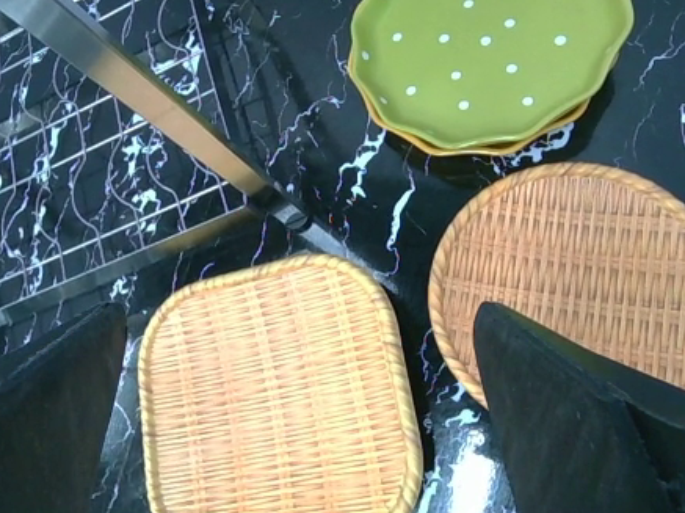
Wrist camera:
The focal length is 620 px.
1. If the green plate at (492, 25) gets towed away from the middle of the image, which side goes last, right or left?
left
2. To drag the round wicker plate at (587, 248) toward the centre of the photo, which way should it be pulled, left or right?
left
